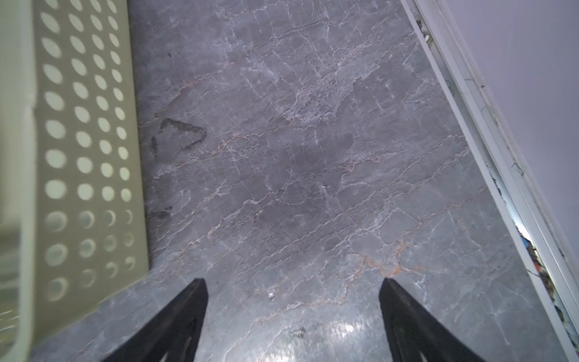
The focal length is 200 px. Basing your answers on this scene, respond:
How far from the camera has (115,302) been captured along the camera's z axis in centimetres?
16.1

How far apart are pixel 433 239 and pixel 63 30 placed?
28.5 cm

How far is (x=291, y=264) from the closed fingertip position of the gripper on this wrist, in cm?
7.2

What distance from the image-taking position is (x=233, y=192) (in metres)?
0.171

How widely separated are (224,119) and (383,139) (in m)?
0.140

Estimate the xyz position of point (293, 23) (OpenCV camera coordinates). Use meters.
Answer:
(0.001, -0.133, 0.192)

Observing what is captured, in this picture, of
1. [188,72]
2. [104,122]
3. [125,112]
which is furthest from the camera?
[188,72]

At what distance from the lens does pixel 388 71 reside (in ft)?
0.606

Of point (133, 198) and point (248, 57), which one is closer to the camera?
point (133, 198)

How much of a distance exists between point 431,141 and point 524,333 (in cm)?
15.4

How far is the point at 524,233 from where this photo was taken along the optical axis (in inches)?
6.54

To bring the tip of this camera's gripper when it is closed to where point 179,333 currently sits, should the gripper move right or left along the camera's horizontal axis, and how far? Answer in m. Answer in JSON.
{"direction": "left", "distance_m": 0.044}

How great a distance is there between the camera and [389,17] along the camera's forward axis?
0.192m

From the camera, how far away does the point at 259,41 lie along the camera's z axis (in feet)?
0.622

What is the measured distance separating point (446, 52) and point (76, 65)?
0.965 feet

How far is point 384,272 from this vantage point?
162 millimetres

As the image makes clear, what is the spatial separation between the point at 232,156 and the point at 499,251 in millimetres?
231

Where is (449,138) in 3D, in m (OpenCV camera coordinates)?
(0.136, -0.029, 0.176)

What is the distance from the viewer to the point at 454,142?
0.176 meters

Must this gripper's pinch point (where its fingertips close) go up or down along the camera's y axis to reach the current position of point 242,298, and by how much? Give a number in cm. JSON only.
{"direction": "down", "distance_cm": 4.2}

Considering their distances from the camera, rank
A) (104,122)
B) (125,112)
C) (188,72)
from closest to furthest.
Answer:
(104,122) → (125,112) → (188,72)

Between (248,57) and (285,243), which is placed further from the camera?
(248,57)

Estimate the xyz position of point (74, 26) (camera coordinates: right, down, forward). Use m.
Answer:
(-0.137, -0.086, 0.127)

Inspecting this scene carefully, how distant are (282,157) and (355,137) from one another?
0.066m

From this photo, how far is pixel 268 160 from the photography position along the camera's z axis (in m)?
0.175

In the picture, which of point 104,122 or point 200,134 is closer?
point 104,122

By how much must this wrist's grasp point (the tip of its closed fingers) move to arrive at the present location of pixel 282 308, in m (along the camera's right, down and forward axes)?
(-0.007, 0.048, 0.065)
